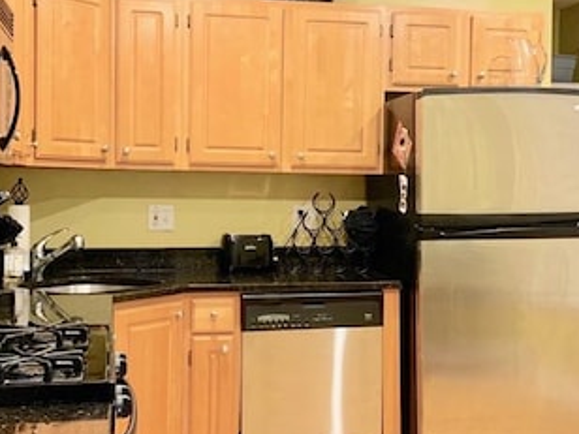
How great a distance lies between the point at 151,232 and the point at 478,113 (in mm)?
1589

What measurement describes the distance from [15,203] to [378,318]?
5.11 ft

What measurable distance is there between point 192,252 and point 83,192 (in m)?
0.57

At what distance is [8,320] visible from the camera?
2.31m

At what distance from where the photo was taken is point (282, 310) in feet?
10.4

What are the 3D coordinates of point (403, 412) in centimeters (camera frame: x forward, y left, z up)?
(333, -47, -80)

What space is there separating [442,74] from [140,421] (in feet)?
6.54

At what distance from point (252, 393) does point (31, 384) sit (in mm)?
1726

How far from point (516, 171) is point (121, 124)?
163 centimetres

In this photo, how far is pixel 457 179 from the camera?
10.3 ft

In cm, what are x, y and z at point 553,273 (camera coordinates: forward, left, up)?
(323, -106, -23)

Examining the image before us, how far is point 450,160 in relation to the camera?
10.3ft

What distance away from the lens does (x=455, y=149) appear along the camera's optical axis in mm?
3138

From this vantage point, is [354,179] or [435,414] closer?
[435,414]

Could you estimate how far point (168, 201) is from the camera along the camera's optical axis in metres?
3.77

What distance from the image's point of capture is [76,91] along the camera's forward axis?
3.23 meters

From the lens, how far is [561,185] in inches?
126

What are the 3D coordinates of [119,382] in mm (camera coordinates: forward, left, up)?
(1774, 374, -364)

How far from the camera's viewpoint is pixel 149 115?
134 inches

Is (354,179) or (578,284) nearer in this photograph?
(578,284)

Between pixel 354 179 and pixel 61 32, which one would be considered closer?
pixel 61 32
